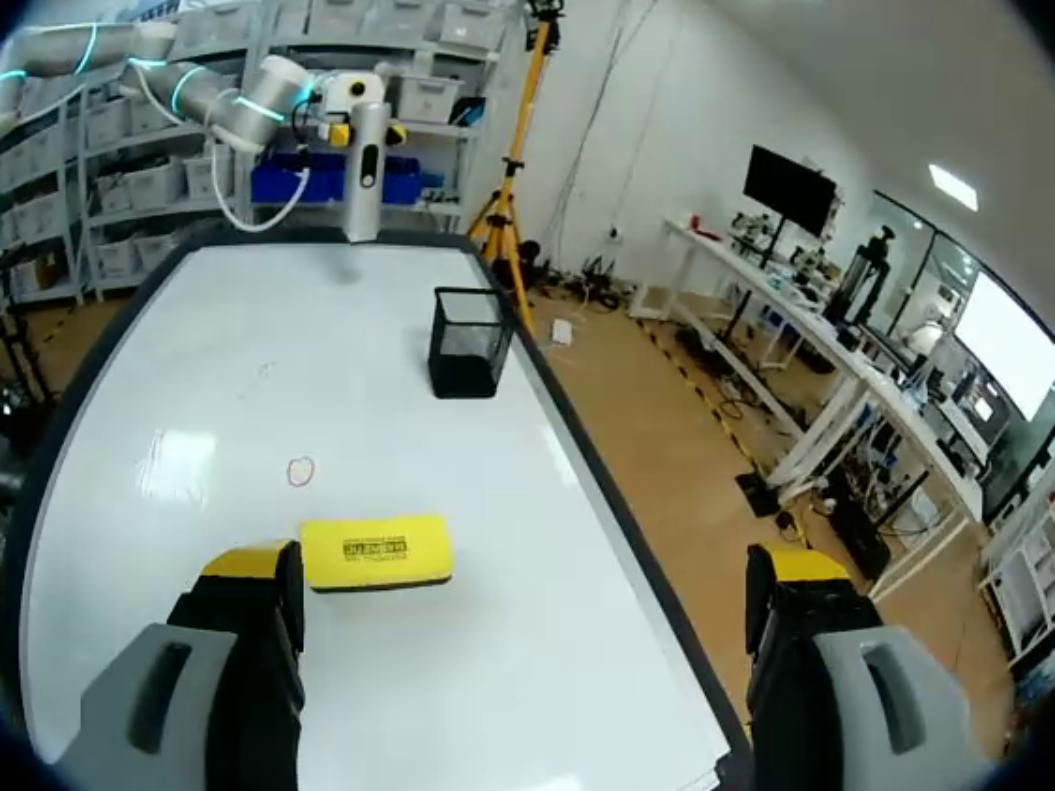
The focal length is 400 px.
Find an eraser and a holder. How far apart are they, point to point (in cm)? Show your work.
Eraser: at (377, 552), depth ≈ 24.0 cm
Holder: at (467, 342), depth ≈ 38.4 cm
Offset across the image ≈ 16.1 cm
Depth offset = 38.4 - 24.0 = 14.4 cm
Distance = √(offset across the image² + depth offset²) = √(16.1² + 14.4²) = 21.6 cm
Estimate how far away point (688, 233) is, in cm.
207.4
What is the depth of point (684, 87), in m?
2.195
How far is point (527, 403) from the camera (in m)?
0.447
